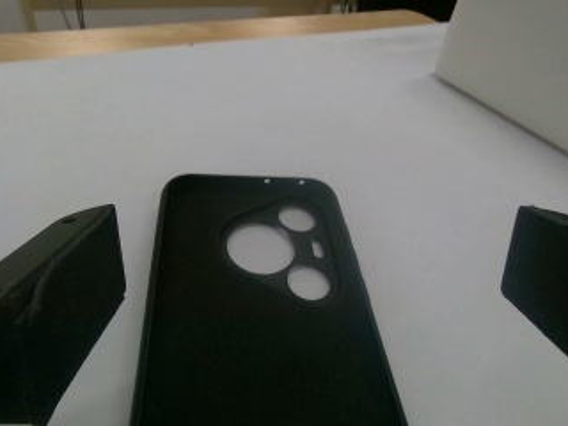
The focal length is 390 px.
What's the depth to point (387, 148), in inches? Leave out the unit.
10

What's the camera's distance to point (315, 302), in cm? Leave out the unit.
15

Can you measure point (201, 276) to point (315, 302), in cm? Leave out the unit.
4

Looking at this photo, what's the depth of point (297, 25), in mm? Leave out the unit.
438

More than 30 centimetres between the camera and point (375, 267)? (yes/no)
No

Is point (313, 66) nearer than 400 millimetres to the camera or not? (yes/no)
Yes

